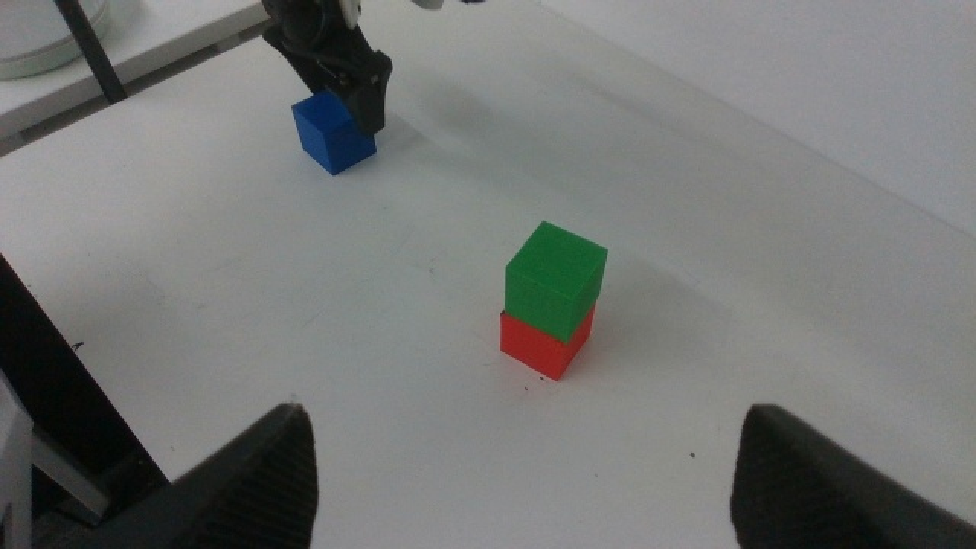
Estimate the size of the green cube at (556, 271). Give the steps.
Real size ≈ 6.8 cm
Endpoints: (530, 325), (575, 235)
Size in pixels = √((575 − 530)² + (325 − 235)²) = 101 px
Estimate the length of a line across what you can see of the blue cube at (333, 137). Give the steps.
Real size ≈ 7.0 cm
Endpoints: (302, 102), (355, 162)
Size in pixels = √((355 − 302)² + (162 − 102)²) = 80 px
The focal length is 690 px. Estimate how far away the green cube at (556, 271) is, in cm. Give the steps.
Depth = focal length × real size / size in pixels = 690 × 6.8 / 101 = 46.5 cm
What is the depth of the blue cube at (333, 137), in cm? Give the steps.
Depth = focal length × real size / size in pixels = 690 × 7.0 / 80 = 60.4 cm
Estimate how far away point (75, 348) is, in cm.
51.3
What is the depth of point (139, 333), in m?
0.522
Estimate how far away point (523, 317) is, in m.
0.471
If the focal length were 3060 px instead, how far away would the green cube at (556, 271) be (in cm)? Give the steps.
Depth = focal length × real size / size in pixels = 3060 × 6.8 / 101 = 206.0 cm
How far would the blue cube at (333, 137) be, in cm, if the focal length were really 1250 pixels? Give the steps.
Depth = focal length × real size / size in pixels = 1250 × 7.0 / 80 = 109.4 cm
